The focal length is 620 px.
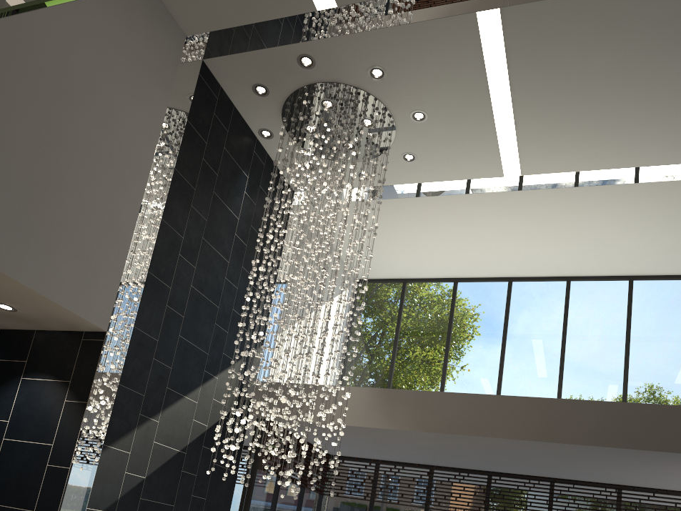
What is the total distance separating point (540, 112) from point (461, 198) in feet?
5.74

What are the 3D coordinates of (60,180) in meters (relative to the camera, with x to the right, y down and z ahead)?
(-2.18, -0.56, 5.05)

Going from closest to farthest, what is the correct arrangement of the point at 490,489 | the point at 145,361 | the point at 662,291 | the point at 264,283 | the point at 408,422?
1. the point at 145,361
2. the point at 264,283
3. the point at 408,422
4. the point at 490,489
5. the point at 662,291

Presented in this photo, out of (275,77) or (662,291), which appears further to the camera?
(662,291)

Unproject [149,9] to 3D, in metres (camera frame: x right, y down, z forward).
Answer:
(-1.73, -2.16, 6.26)

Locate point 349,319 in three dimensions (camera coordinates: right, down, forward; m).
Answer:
(0.09, 0.62, 6.10)

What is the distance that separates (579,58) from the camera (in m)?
6.17

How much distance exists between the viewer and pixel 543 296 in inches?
380

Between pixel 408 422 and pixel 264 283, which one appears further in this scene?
pixel 408 422

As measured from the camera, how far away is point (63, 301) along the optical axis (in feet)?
16.2

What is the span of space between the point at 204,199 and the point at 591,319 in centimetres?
589

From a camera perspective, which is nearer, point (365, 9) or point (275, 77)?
point (365, 9)

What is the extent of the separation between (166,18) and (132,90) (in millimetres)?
945

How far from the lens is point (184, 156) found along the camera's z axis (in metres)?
6.57

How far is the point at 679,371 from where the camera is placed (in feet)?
27.7

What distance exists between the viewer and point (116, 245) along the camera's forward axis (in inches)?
219

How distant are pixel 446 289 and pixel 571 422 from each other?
4158 millimetres

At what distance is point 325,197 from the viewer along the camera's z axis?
7.00m

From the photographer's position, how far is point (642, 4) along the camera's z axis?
562cm

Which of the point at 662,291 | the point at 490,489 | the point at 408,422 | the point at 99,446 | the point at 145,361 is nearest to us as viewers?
the point at 99,446

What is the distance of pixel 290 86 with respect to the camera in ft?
23.4

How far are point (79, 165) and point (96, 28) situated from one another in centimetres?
115

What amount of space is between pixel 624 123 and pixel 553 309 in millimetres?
3484
